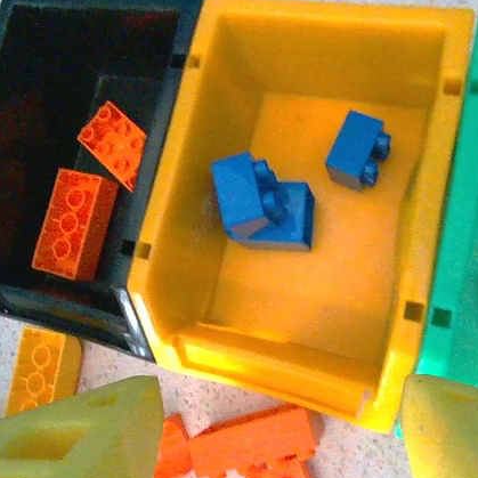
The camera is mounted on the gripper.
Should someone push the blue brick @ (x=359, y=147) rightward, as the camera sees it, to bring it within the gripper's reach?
No

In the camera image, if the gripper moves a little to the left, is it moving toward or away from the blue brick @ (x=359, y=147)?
Away from

